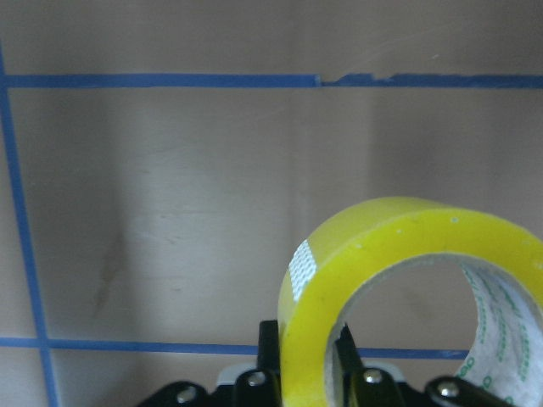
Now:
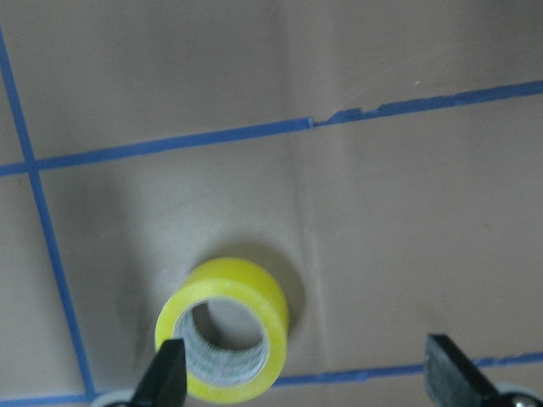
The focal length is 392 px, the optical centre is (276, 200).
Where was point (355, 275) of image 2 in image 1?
hidden
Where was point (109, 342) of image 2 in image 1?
[67, 286]
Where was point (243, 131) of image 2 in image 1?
[245, 78]
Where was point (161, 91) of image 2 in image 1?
[160, 20]
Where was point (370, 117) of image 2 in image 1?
[381, 85]
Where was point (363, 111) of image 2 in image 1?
[375, 77]
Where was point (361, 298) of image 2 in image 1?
hidden
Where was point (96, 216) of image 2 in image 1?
[69, 149]
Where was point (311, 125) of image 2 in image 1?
[318, 84]
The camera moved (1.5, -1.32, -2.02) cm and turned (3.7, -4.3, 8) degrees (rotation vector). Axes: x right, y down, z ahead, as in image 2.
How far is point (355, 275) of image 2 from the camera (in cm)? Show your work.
Match in image 1: hidden, so can't triangulate
Estimated depth: about 35.1 cm
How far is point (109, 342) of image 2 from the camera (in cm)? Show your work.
Match in image 1: (67, 286)
Lens distortion: small
Corrected for the turn = (67, 286) rotated by (-3.7, 4.3, -8) degrees = (115, 335)
Disparity in y = 335 - 342 = -7 px, too small to triangulate
Estimated depth: about 38.4 cm
